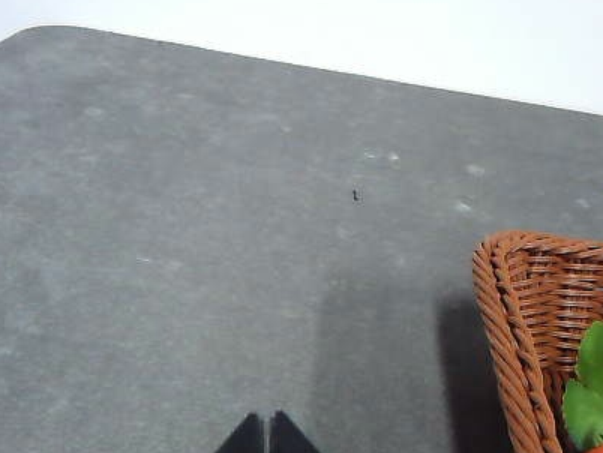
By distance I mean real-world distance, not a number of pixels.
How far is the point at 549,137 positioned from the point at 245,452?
0.617 m

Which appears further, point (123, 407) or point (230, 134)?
point (230, 134)

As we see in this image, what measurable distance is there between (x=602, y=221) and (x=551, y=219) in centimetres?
4.2

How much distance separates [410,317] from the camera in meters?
0.374

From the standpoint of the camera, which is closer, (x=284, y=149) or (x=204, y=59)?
(x=284, y=149)

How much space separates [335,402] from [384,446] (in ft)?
0.100

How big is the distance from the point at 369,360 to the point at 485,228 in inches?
7.22

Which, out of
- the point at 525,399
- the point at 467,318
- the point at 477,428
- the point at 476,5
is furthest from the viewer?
the point at 476,5

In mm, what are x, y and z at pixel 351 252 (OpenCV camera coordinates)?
(31, 16, 423)

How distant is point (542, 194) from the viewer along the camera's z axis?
54.4 centimetres

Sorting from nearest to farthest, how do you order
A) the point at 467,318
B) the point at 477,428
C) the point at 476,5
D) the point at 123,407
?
the point at 123,407, the point at 477,428, the point at 467,318, the point at 476,5

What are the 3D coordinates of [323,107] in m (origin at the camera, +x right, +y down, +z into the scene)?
(0.020, -0.111, 0.644)

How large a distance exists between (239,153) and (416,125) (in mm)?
194

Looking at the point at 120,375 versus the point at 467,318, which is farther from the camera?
the point at 467,318

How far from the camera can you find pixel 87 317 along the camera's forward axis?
33.1 cm

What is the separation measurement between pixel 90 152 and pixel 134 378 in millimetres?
238

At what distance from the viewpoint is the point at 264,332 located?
342 mm

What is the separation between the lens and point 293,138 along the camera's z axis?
566 mm

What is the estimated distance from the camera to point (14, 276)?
13.76 inches

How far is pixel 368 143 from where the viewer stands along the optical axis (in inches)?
22.98

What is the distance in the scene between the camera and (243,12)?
28.62 inches

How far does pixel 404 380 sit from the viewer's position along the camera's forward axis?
0.327m

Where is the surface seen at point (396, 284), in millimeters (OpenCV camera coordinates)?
(56, 34, 400)
